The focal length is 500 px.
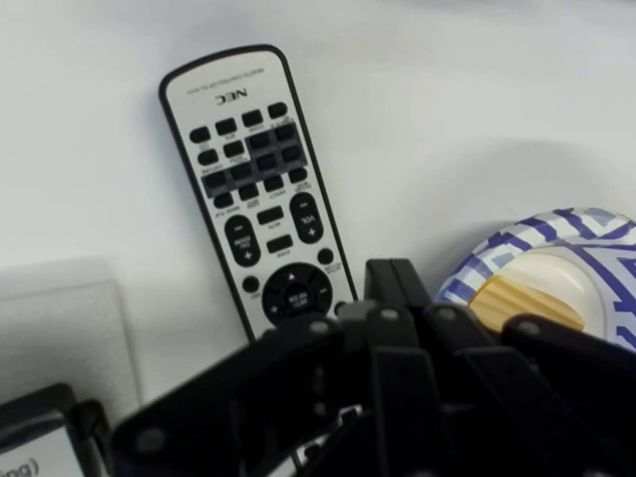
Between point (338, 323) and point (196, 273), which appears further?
point (196, 273)

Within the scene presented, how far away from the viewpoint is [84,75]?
19.4cm

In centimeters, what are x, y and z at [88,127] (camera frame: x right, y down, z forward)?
(-9.2, -4.5, 19.8)

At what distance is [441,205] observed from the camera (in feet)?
0.812

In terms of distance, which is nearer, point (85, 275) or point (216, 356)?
point (85, 275)

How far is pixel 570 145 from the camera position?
0.852 feet

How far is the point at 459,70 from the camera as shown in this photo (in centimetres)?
23.6

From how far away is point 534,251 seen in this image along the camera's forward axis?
0.865 feet

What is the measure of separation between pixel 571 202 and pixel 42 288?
25.7cm

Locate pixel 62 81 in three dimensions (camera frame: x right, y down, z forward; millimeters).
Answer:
(-100, -61, 192)

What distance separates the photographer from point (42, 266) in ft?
0.665

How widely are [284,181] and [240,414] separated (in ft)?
0.416

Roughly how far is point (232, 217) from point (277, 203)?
20 millimetres

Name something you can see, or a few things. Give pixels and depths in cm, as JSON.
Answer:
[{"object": "worktop", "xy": [25, 160], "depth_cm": 19.4}, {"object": "NEC remote control", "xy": [264, 216], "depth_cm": 20.7}]

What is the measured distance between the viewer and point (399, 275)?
0.154 metres

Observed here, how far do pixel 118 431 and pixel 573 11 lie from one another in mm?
263

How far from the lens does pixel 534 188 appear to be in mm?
259

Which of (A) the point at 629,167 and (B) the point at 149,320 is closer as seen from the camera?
(B) the point at 149,320
